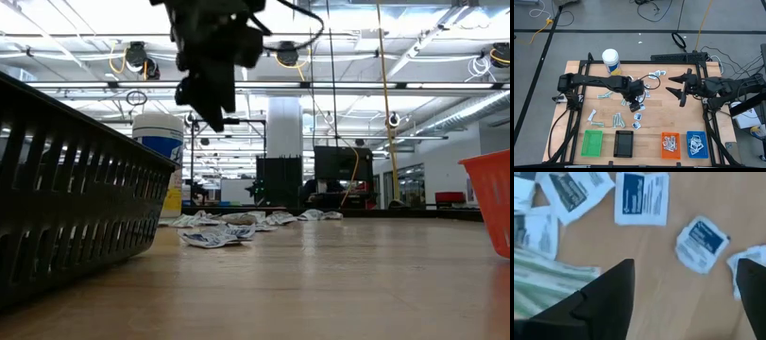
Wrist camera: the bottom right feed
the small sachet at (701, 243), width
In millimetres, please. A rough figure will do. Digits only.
45
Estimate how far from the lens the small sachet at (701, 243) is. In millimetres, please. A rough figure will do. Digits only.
238
